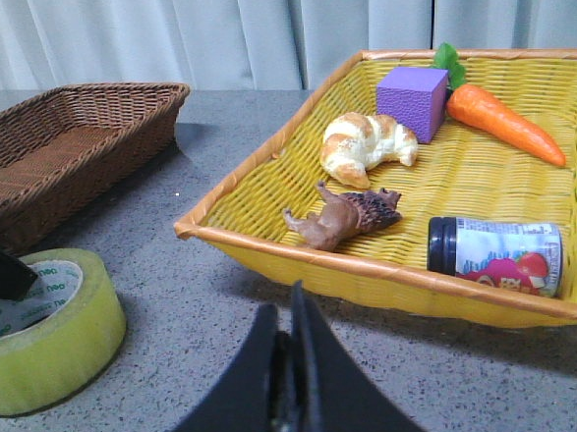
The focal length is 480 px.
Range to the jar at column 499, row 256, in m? Close to 0.308 m.
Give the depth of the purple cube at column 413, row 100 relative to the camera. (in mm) Roughly 497 mm from the viewpoint.
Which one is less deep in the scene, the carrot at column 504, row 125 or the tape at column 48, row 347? The tape is in front.
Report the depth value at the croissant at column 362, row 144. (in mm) Approximately 468 mm.
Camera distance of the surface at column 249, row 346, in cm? The camera is 9.1 cm from the surface at column 249, row 346.
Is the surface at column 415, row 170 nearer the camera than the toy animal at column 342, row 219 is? No
